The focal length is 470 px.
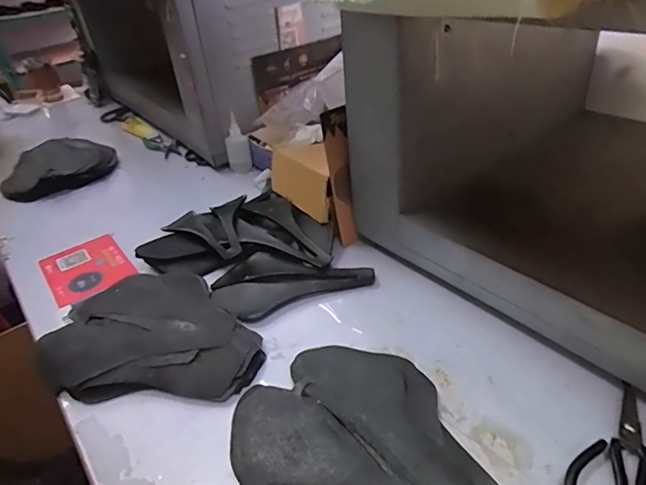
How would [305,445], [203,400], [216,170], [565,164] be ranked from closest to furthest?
1. [305,445]
2. [203,400]
3. [565,164]
4. [216,170]

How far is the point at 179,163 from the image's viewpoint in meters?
1.072

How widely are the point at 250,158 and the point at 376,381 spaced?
0.649m

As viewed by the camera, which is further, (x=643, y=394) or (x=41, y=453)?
(x=41, y=453)

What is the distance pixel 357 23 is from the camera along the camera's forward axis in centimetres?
55.4

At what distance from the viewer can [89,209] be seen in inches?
41.85

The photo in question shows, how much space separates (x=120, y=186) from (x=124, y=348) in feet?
1.926

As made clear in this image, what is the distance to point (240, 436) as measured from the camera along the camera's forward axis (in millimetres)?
479

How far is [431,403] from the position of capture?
0.488 metres

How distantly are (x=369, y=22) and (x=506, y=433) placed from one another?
0.467m

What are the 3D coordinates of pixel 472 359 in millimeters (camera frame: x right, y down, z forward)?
(173, 136, 543)

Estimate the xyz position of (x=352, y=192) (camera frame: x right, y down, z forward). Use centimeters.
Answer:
(4.4, -7.4, 69.1)

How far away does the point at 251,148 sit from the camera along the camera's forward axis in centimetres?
97.3

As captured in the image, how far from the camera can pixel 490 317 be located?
586mm

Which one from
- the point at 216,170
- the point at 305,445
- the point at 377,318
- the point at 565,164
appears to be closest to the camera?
the point at 305,445

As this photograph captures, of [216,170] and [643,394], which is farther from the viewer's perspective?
[216,170]

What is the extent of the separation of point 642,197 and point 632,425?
332 mm

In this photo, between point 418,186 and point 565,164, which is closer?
point 418,186

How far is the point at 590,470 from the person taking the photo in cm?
42.0

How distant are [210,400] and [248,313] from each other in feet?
0.424

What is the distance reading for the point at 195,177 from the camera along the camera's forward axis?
1049mm

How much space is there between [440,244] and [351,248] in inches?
6.80

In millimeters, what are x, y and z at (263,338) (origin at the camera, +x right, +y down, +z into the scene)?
(-74, 120, 586)
